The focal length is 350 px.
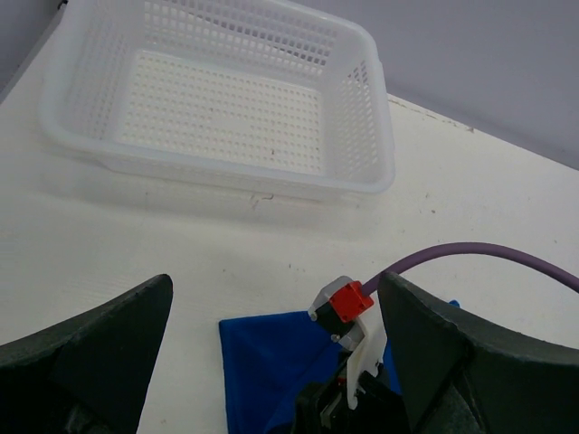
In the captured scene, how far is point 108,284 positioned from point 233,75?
0.326 metres

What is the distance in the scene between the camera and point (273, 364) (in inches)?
14.31

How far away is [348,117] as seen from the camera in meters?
0.477

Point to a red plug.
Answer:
(348, 299)

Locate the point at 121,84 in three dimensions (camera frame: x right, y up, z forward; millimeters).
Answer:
(-216, 168, 434)

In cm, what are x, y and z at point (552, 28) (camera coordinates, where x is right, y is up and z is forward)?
(34.7, 25.9, 47.2)

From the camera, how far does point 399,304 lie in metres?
0.122

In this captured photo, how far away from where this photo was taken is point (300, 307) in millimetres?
403

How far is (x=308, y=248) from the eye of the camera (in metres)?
0.436

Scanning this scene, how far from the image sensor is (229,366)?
1.152ft

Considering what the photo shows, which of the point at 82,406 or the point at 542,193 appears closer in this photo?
the point at 82,406

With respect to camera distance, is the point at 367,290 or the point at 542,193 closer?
the point at 367,290

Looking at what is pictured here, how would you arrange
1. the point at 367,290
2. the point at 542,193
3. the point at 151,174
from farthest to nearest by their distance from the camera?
the point at 542,193 → the point at 151,174 → the point at 367,290

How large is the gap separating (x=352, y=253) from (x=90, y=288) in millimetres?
296

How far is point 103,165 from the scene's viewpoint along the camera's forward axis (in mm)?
394

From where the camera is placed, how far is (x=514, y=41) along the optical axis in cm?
49.6

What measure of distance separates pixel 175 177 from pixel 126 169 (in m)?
0.052

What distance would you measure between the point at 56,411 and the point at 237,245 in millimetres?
335
